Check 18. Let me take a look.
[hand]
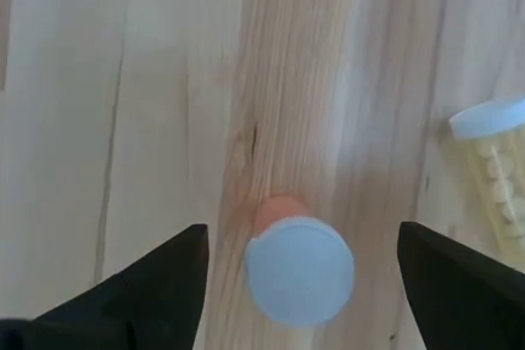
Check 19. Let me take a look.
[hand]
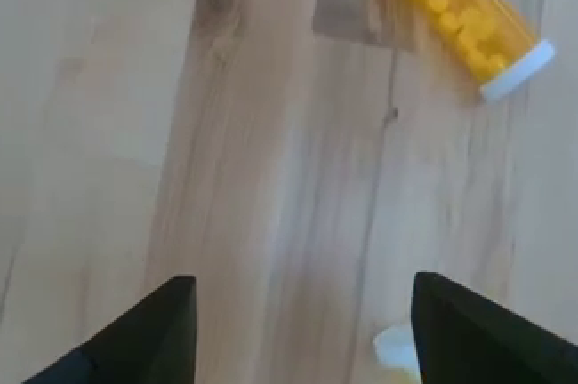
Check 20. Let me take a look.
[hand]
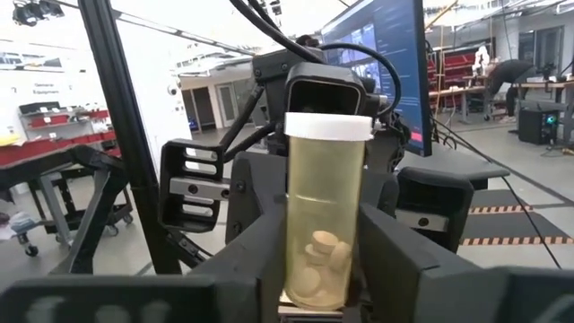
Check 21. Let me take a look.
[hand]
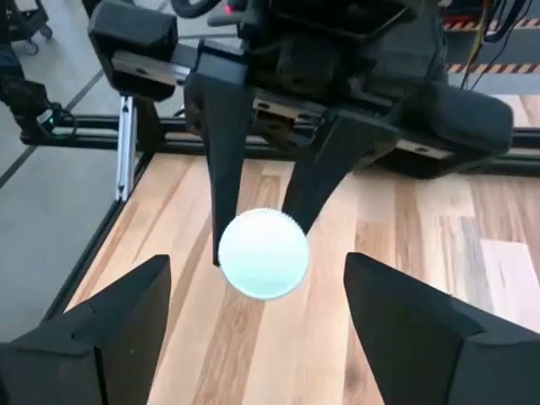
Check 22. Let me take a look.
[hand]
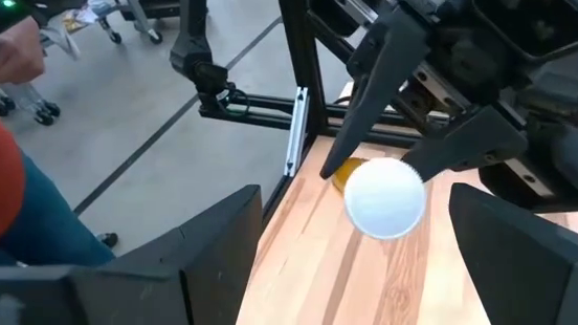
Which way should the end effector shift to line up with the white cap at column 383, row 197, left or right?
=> Right.
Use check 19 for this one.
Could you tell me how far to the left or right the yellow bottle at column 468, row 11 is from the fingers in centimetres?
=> 7.2cm right.
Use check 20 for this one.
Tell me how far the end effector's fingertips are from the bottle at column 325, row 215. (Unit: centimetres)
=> 1.7cm.
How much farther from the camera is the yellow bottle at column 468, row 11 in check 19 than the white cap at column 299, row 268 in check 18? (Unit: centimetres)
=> 11.1cm.
